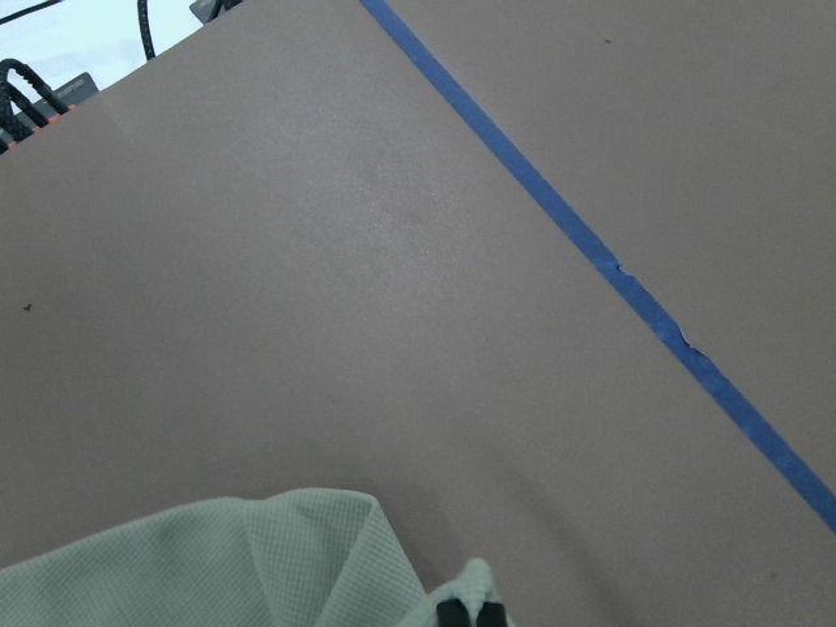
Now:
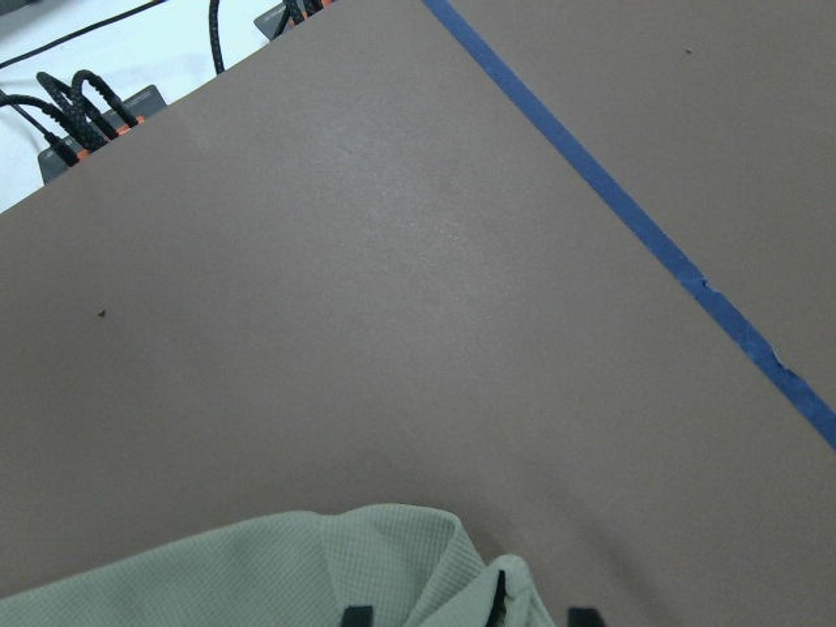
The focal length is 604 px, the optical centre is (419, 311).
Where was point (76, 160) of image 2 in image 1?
[5, 148]
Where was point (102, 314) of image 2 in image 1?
[28, 307]
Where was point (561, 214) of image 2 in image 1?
[483, 202]
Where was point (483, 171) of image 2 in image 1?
[409, 160]
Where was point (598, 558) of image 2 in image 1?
[514, 533]
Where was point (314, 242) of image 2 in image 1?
[241, 232]
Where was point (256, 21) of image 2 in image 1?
[192, 7]
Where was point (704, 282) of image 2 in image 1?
[618, 266]
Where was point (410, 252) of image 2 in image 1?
[336, 241]
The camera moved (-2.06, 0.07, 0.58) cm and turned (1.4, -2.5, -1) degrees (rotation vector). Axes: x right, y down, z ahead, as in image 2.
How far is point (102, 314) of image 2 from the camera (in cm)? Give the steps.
Match in image 1: (28, 307)
Lens distortion: small
Without the rotation = (28, 307) rotated by (-1.4, 2.5, 1) degrees = (64, 315)
Disparity in x = 64 - 102 = -38 px
Pixels from centre = 64 - 419 = -355 px
Depth = (focal length · move right - pixels from centre · move ahead) / disparity = (604 · (-2.06) - (-355) · 0.58) / (-38) = (-1244.24 - (-205.9)) / (-38) = -1038.34 / (-38) = 27.3 cm
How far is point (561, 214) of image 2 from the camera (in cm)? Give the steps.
Match in image 1: (483, 202)
Lens distortion: small
Without the rotation = (483, 202) rotated by (-1.4, 2.5, 1) degrees = (511, 218)
Disparity in x = 511 - 561 = -50 px
Pixels from centre = 511 - 419 = 92 px
Depth = (focal length · move right - pixels from centre · move ahead) / disparity = (604 · (-2.06) - 92 · 0.58) / (-50) = (-1244.24 - 53.36) / (-50) = -1297.6 / (-50) = 26.0 cm
